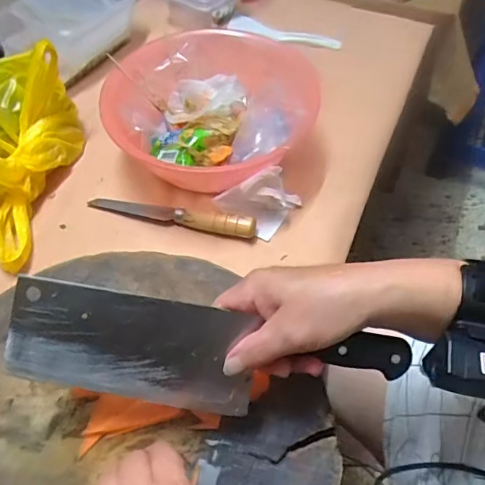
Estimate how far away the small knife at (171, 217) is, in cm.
55.6
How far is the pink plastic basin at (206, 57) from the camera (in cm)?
59.3
